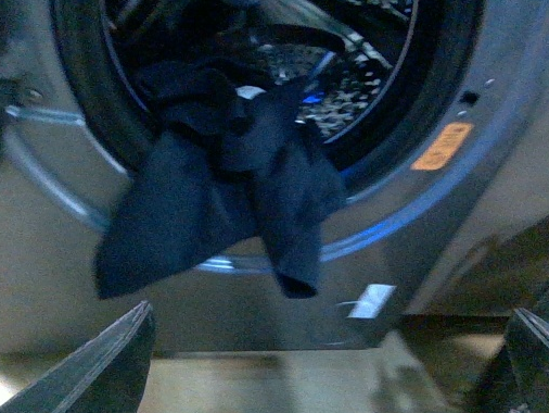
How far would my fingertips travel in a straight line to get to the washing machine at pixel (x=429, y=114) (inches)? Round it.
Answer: 16 inches
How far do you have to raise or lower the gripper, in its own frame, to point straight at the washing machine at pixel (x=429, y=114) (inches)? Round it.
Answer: down: 2 inches
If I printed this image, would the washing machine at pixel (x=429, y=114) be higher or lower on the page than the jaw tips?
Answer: higher
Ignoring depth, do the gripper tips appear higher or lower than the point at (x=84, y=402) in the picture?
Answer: higher
